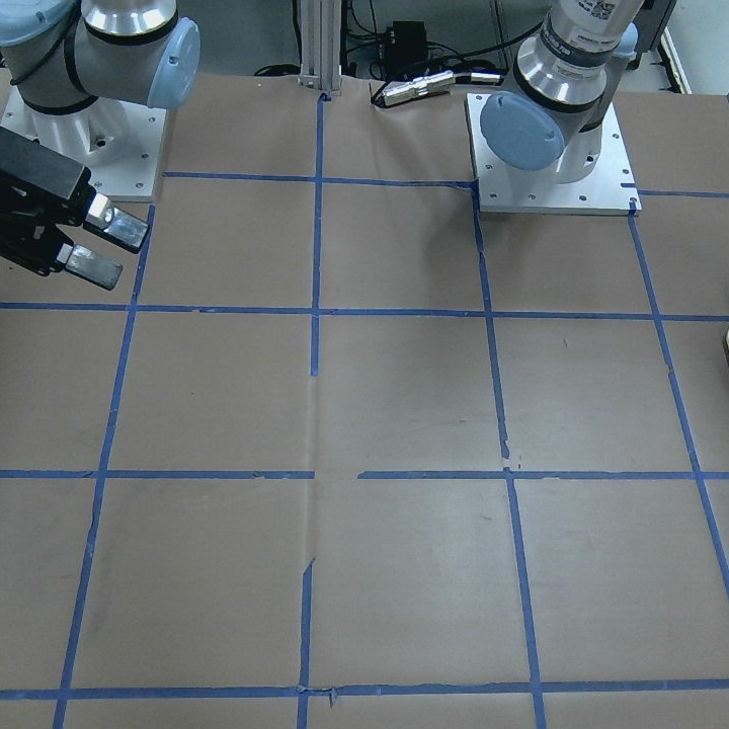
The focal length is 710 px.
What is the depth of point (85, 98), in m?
0.996
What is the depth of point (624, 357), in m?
0.954
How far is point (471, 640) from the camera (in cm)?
76.7
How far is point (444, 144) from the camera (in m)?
1.145
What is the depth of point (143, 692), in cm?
72.4
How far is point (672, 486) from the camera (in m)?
0.865
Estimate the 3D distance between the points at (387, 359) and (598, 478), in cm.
30.5
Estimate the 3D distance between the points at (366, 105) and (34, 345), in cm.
64.3
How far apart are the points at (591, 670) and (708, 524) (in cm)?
23.0
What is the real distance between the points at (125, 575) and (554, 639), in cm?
47.8
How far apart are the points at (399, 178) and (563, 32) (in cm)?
35.8
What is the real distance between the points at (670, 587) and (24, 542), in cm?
73.4
